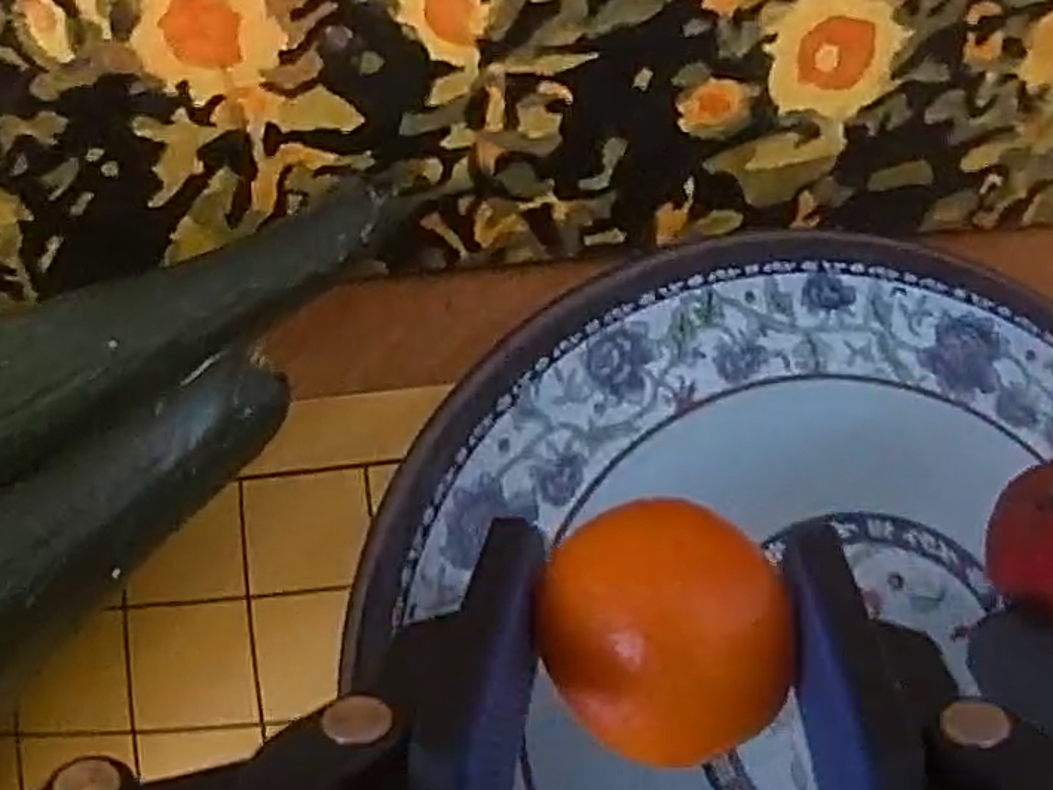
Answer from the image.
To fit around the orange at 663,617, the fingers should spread 0.030 meters.
